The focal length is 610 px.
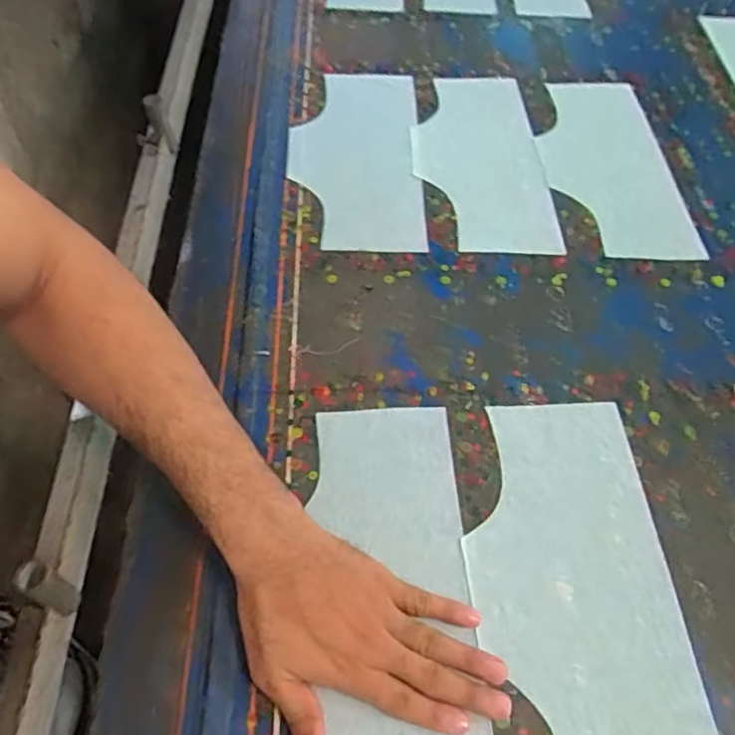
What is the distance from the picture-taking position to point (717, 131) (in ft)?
2.602

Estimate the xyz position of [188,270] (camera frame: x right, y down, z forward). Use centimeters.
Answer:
(-18.1, -9.8, 61.6)

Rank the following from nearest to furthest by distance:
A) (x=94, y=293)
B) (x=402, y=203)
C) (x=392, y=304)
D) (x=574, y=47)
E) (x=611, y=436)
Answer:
(x=94, y=293)
(x=611, y=436)
(x=392, y=304)
(x=402, y=203)
(x=574, y=47)

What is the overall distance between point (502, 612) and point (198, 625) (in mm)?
216

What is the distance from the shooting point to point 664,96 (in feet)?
2.767

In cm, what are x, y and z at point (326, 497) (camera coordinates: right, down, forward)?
(-3.2, 10.2, 47.9)

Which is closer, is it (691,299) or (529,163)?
(691,299)

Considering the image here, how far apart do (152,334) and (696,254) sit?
575 millimetres

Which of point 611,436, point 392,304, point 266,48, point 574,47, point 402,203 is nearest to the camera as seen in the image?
point 611,436

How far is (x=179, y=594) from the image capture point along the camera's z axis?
17.40 inches

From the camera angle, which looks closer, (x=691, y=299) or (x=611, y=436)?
(x=611, y=436)

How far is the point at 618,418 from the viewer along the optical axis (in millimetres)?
537

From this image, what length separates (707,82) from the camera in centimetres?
85.7

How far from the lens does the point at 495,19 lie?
35.82 inches

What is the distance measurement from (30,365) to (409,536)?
1051mm

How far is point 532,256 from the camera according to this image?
64.0 centimetres

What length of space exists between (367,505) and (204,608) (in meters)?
0.138

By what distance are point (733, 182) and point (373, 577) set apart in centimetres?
66.6

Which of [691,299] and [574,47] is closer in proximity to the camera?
[691,299]

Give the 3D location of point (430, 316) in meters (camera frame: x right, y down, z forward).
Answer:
(0.061, -0.049, 0.583)

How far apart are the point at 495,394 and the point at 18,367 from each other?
3.380ft

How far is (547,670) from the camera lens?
421mm

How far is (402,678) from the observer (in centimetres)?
39.9
